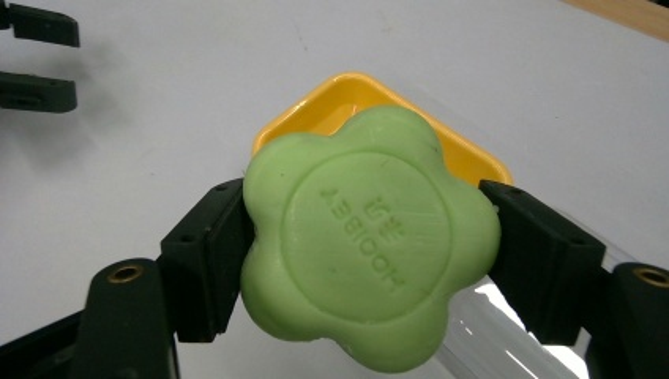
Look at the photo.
* **distance from camera to the green soap at <368, 237>:** 7 cm.
* **distance from camera to the spot at pixel <243, 157>:** 24 cm.
* **distance from camera to the spot at pixel <283, 32>:** 30 cm.
* **distance from camera to the spot at pixel <246, 93>:** 26 cm.
* **distance from camera to the spot at pixel <347, 103>:** 23 cm.
* **distance from camera to the spot at pixel <338, 261>:** 7 cm.
* **the spot at pixel <264, 221>-the spot at pixel <54, 138> closer to camera:** The spot at pixel <264, 221>.
